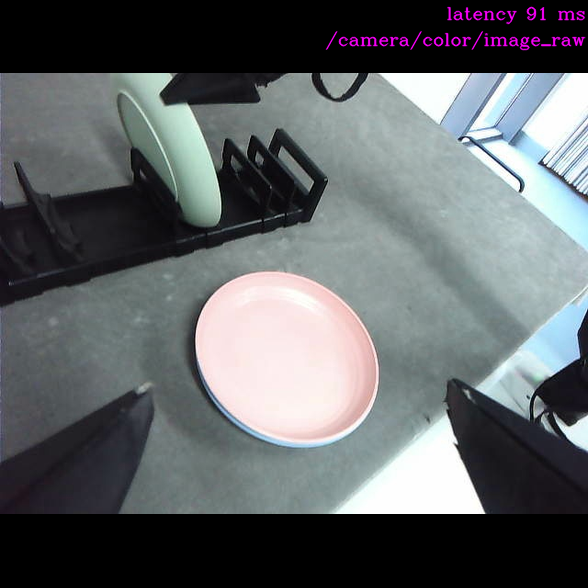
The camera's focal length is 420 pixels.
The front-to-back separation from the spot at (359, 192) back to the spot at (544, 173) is 98.6in.
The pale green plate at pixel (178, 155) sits 15.1in from the camera.
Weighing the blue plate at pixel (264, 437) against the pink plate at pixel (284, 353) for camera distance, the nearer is the blue plate.
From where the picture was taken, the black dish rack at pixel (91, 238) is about 18.8in away.
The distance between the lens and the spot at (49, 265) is 17.1in.
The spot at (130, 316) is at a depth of 17.3in.
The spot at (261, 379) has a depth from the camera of 17.1in.
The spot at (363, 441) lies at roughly 17.3in from the camera.
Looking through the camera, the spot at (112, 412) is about 4.1in away.
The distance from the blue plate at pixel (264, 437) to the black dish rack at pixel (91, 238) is 11.8in.
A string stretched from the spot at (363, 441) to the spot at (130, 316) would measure 10.9in.
